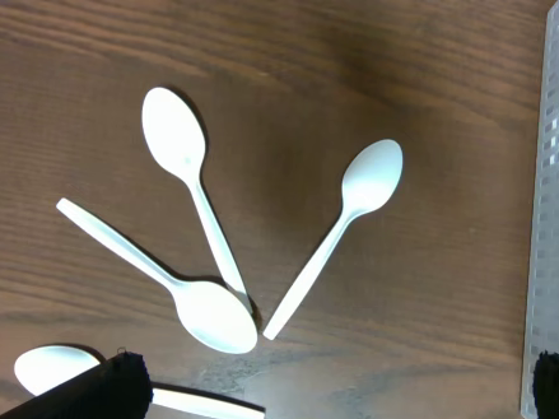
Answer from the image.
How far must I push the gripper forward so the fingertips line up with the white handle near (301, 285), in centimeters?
About 17.6 cm.
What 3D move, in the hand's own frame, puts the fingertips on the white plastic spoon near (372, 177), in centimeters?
It's 2.6 cm right, 2.7 cm down and 21.8 cm forward.
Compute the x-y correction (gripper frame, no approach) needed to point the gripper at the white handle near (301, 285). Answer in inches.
The sideways and vertical offset from the gripper's axis to the white handle near (301, 285) is 1.0 in left and 3.7 in down.
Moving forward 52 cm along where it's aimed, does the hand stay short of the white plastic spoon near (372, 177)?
No
